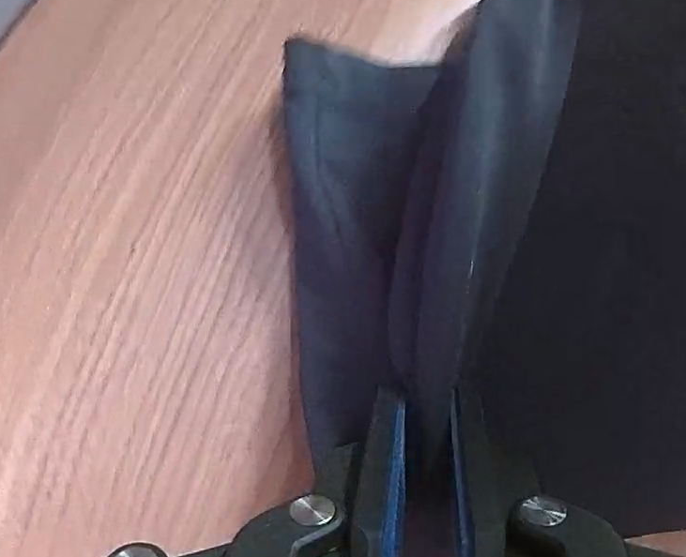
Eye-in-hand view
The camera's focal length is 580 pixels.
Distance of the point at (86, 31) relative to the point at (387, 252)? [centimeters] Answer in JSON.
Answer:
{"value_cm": 13.2}
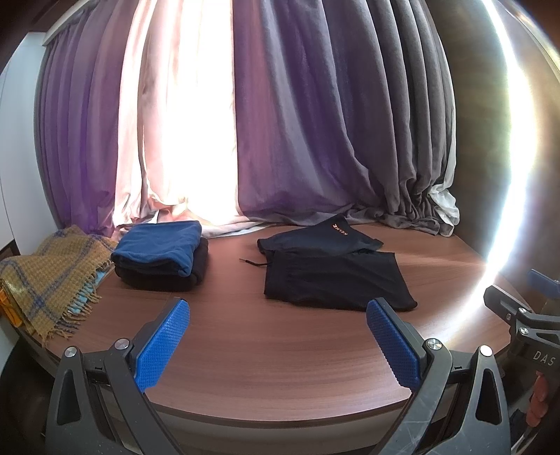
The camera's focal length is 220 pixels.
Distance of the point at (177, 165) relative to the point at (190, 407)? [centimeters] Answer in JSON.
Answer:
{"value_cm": 65.6}
